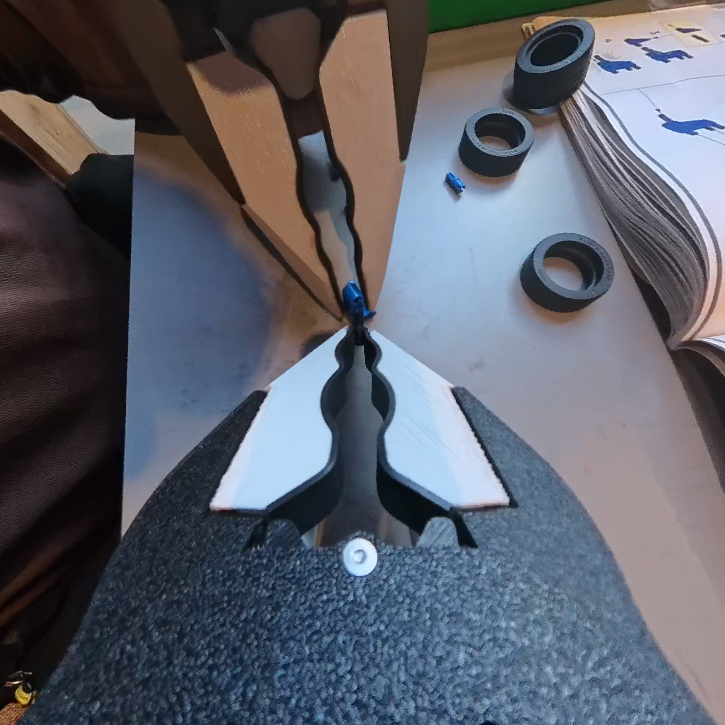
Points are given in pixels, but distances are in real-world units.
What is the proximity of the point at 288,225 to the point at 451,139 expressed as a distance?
157 mm

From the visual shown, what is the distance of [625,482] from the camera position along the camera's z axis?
143mm

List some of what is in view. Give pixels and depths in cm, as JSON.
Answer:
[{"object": "pale counter", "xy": [490, 392], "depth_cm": 15.7}, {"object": "loose blue pin", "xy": [455, 183], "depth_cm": 19.0}, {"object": "open instruction booklet", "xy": [674, 219], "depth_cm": 15.0}]

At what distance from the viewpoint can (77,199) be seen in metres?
0.287

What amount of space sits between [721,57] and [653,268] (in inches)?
6.64

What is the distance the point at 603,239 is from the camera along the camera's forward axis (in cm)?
18.2

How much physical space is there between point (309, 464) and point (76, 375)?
0.561ft

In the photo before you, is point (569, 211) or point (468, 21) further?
point (468, 21)

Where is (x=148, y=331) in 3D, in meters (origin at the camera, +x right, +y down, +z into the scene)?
(-0.120, -0.017, 0.171)

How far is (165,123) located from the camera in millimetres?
214

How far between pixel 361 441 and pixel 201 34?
15.9 centimetres

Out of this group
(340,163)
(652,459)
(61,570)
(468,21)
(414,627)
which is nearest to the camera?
(414,627)

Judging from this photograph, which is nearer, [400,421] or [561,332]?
[400,421]

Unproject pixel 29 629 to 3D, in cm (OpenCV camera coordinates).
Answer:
(-18.9, 15.2, 17.3)

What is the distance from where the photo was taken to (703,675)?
0.398ft

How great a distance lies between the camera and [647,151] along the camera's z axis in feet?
0.544

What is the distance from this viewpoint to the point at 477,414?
88 mm

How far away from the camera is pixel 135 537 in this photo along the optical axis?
0.190ft
